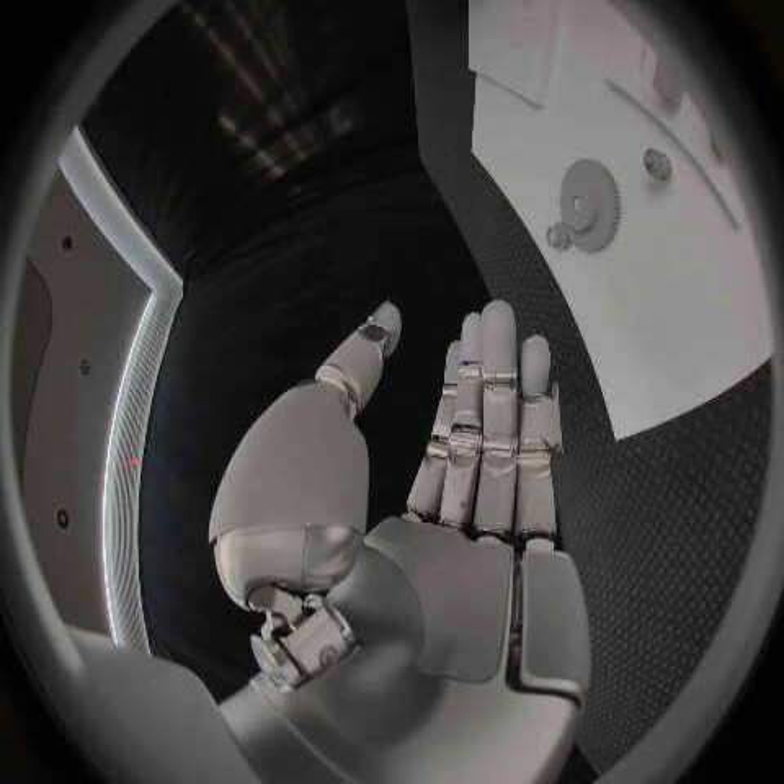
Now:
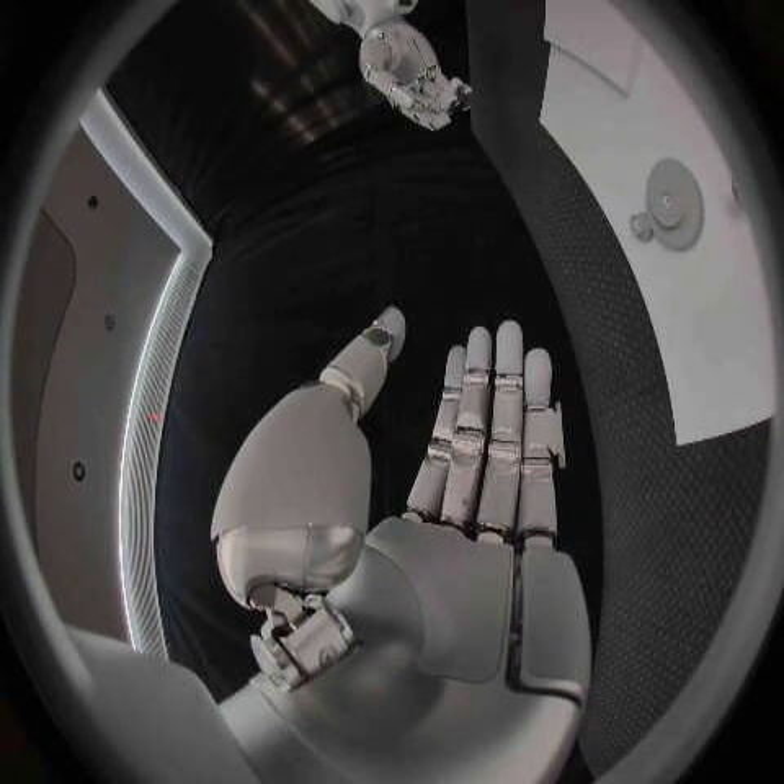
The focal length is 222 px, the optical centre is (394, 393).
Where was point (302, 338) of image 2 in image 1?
[272, 374]
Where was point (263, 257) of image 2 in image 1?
[233, 295]
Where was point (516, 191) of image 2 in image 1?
[459, 217]
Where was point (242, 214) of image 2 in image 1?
[212, 252]
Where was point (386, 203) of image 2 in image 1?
[347, 235]
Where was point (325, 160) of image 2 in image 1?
[290, 196]
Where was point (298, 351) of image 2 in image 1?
[268, 388]
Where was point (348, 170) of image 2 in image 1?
[312, 204]
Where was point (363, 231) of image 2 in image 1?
[326, 264]
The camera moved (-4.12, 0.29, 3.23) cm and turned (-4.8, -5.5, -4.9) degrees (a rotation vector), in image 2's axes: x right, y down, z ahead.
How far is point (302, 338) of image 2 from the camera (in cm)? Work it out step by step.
Match in image 1: (272, 374)
Lens distortion: too large to triangulate
Estimated depth ≈ 77.0 cm
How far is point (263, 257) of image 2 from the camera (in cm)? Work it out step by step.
Match in image 1: (233, 295)
Lens distortion: too large to triangulate
Estimated depth ≈ 99.8 cm
